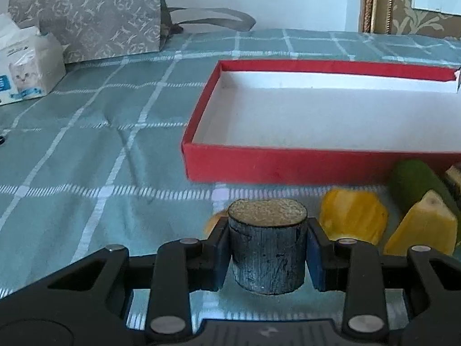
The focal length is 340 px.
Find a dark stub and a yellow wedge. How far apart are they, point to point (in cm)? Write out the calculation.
Dark stub: pixel (268, 246), depth ~ 12.6 cm
Yellow wedge: pixel (425, 232), depth ~ 16.0 cm
Difference in the image plane ~ 8.3 cm
Depth difference = 16.0 - 12.6 = 3.4 cm
Total distance = sqrt(difference in the image plane**2 + depth difference**2) = sqrt(8.3**2 + 3.4**2) = 9.0 cm
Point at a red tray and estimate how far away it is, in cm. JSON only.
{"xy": [361, 160], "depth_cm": 23.3}
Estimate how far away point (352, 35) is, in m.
0.645
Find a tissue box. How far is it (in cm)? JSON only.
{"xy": [16, 67], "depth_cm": 35.7}
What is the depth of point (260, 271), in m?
0.128
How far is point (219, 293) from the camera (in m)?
0.169
